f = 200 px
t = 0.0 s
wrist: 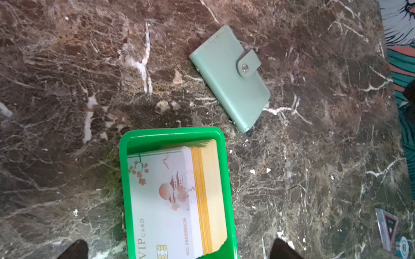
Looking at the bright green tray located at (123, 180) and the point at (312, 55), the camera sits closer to the bright green tray located at (123, 180).
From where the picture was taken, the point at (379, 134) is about 0.49 meters away.
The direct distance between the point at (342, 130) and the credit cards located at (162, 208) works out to 0.37 meters.
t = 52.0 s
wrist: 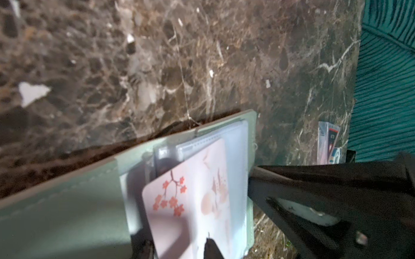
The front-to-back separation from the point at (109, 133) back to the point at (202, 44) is 0.03 meters.
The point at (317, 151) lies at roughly 0.29 meters from the camera.
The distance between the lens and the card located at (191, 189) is 0.10 meters.
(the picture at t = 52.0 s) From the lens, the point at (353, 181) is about 0.13 meters away.
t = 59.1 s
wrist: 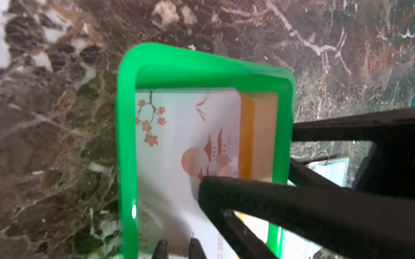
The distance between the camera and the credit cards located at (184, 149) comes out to 0.09 meters.
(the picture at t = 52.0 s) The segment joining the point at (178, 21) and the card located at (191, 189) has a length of 0.07 meters.
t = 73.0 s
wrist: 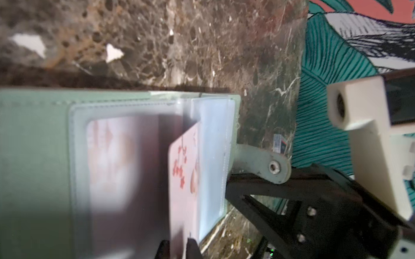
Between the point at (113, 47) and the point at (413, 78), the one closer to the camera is the point at (113, 47).
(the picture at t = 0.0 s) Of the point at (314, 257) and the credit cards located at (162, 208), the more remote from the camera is the point at (314, 257).
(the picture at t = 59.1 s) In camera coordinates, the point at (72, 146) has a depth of 0.08 meters.
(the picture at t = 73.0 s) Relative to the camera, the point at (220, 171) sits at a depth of 0.16 meters.
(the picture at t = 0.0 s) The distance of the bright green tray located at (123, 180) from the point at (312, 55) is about 0.37 meters.
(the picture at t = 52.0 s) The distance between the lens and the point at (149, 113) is 0.09 meters.
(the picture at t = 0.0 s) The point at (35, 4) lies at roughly 0.15 meters from the camera.
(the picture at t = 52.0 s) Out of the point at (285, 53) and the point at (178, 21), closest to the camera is the point at (178, 21).
